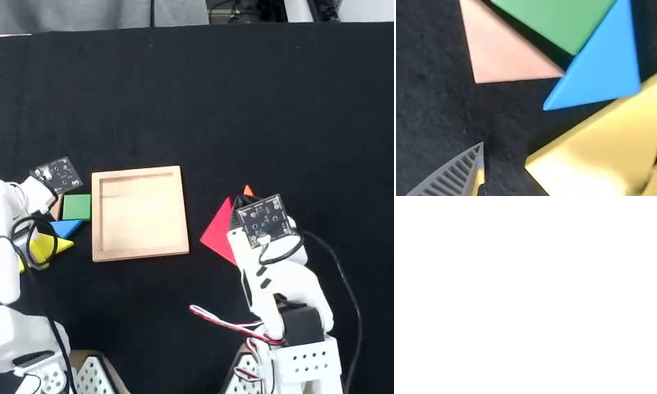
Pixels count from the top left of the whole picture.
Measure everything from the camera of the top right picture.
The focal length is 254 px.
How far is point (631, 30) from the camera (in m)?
0.088
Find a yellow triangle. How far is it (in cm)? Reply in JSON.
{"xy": [607, 159], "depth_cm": 11.0}
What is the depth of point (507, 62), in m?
0.103
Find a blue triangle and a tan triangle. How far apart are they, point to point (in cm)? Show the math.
Blue triangle: pixel (601, 70), depth ≈ 9.5 cm
Tan triangle: pixel (495, 50), depth ≈ 10.3 cm
Difference across the image ≈ 4.1 cm
Depth difference = 10.3 − 9.5 = 0.8 cm
Distance = √(difference across the image² + depth difference²) = √(4.1² + 0.8²) = 4.2 cm
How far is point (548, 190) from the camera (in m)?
0.122
